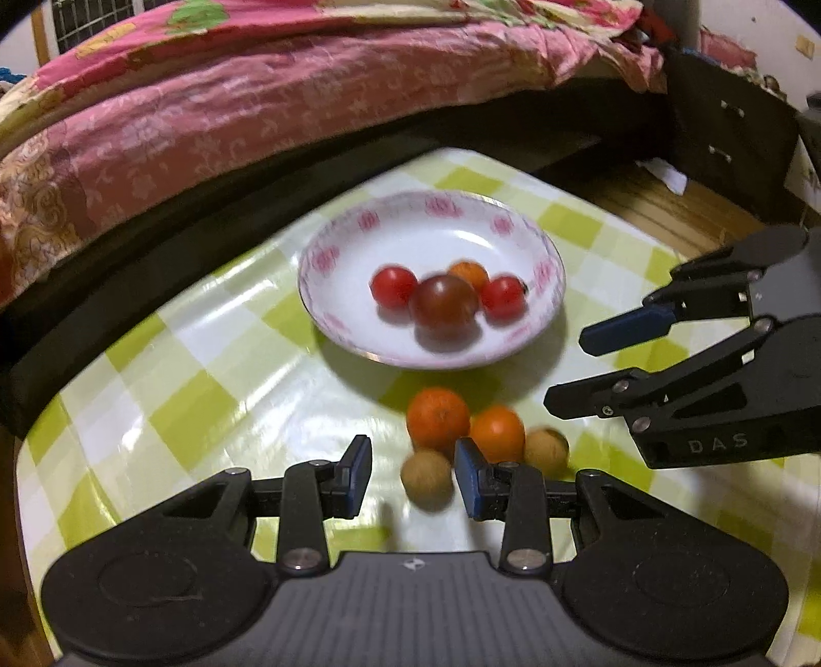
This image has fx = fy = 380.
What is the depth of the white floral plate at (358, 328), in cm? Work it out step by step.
Physical size ~ 17.6 cm
Edges: (297, 280), (565, 280)
Apparent size = 565 - 297 = 268 px
Distance = focal length * physical size / apparent size = 380 * 17.6 / 268 = 25.0 cm
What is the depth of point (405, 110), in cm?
35.0
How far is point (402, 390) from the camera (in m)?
0.227
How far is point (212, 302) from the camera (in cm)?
26.5
